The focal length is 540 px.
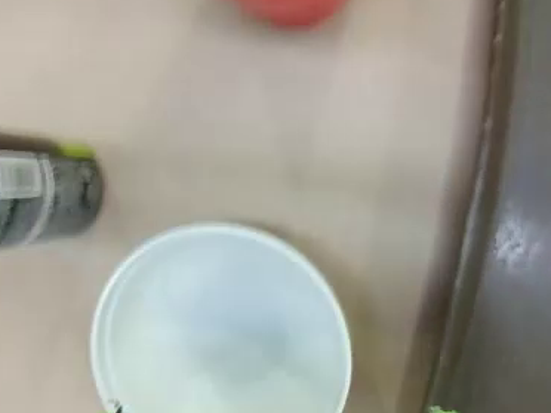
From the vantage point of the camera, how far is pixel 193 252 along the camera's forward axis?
0.253m

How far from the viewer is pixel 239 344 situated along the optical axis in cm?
26.1

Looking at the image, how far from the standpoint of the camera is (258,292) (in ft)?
0.847

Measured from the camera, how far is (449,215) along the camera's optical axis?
247mm

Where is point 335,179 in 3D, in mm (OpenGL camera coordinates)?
(28, 13, -254)

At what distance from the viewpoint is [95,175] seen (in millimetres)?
258

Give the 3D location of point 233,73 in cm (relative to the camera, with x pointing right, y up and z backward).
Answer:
(-2.0, 6.6, -26.0)

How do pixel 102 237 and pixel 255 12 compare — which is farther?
pixel 102 237

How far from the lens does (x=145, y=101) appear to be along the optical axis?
266 millimetres

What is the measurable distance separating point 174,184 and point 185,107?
0.039 m

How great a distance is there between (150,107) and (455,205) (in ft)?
0.516

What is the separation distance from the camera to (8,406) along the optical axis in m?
0.282

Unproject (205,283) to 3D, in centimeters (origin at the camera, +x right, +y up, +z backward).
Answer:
(-3.5, -3.8, -26.2)

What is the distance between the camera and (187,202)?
264 mm

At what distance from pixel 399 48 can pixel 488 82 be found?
4.6cm

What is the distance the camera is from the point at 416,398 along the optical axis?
250 mm

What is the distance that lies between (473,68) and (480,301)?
112 millimetres

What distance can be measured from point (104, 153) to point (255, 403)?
15.1 cm

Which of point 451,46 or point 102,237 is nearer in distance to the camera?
point 451,46

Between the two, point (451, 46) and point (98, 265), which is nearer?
point (451, 46)

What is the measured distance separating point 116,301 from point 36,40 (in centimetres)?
15.6
